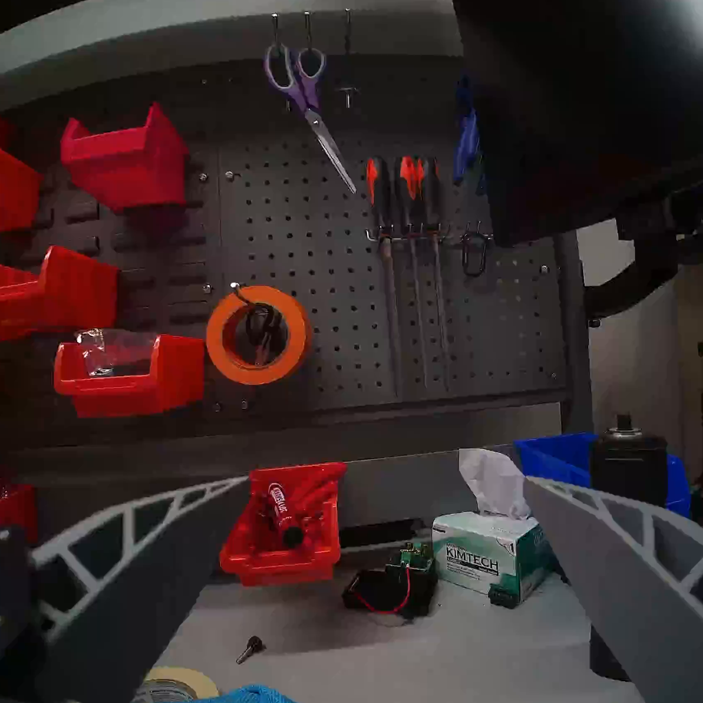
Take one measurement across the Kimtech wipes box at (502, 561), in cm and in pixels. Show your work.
Actual span ≈ 14.1 cm
Opposite edges: (432, 554), (550, 566)
Apparent span = √((550 − 432)² + (566 − 554)²) = 119 px
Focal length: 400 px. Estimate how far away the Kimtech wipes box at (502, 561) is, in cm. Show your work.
Distance from the camera = focal length × actual span / apparent span = 400 × 14.1 / 119 = 47.4 cm
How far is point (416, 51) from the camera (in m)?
0.642
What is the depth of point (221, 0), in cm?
60.4
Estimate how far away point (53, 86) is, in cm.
57.1
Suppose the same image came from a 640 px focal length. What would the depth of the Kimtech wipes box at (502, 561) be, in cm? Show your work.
Distance from the camera = focal length × actual span / apparent span = 640 × 14.1 / 119 = 75.8 cm
